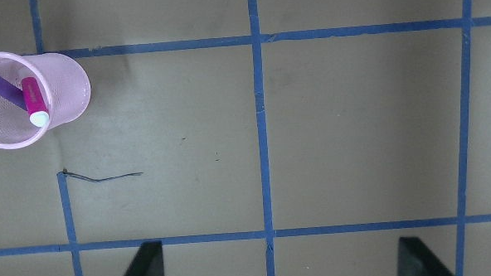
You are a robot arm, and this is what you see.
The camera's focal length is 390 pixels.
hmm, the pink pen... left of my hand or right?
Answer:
left
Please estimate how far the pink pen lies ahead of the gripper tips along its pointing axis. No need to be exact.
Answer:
~0.18 meters
